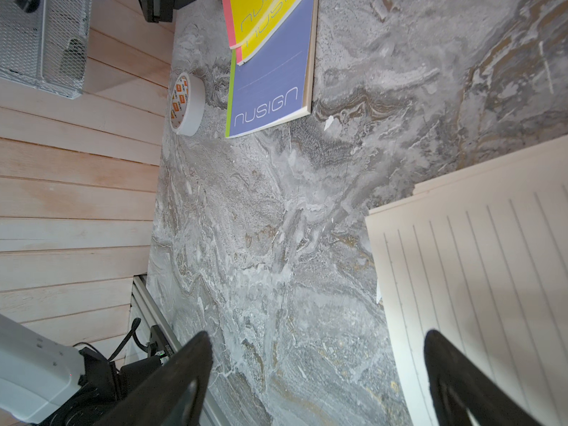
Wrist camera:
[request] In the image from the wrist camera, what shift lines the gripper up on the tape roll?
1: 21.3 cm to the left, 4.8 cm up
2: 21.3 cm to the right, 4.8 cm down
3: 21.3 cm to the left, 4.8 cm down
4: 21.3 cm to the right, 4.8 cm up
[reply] 1
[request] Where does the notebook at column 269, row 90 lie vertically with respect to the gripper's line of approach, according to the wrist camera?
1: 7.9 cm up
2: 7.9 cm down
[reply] 1
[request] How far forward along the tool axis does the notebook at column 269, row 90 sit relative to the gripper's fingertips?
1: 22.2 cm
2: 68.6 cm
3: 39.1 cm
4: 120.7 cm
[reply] 1
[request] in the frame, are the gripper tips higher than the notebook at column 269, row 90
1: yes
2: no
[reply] 2
